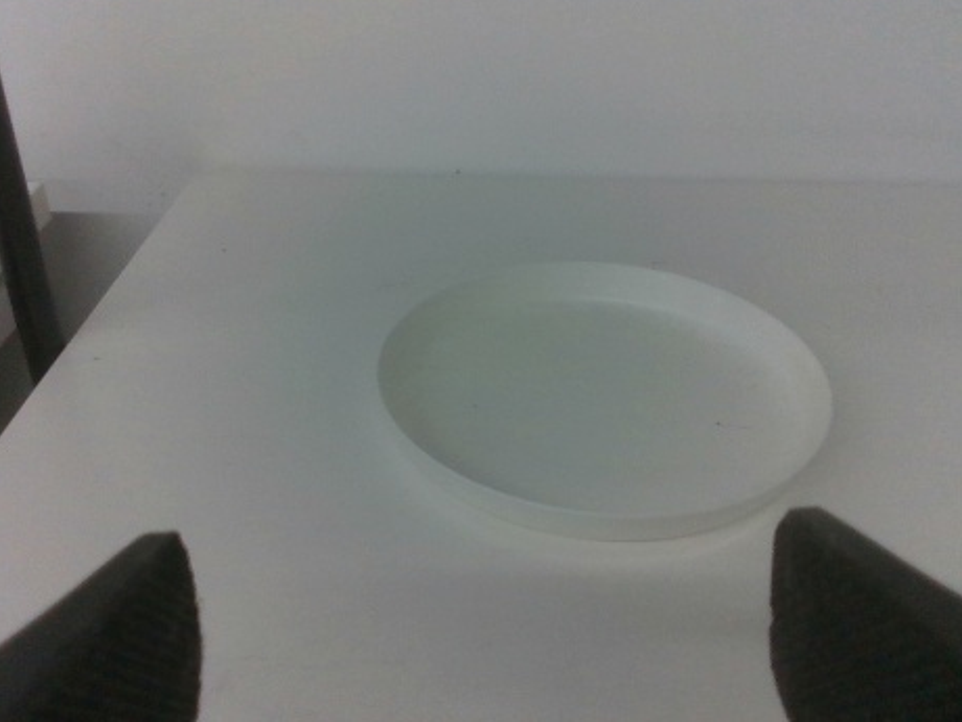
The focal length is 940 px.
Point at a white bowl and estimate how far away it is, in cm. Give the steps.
Position in the image: (609, 400)
Endpoints: (383, 401), (831, 401)
Apparent size = 831 - 383 = 448 px
Real size: about 18.0 cm
Depth = focal length * real size / apparent size = 940 * 18.0 / 448 = 37.8 cm
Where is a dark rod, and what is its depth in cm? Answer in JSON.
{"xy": [5, 218], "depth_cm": 41.1}
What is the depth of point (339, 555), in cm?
32.8
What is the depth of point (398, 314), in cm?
47.1
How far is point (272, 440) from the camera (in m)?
0.383
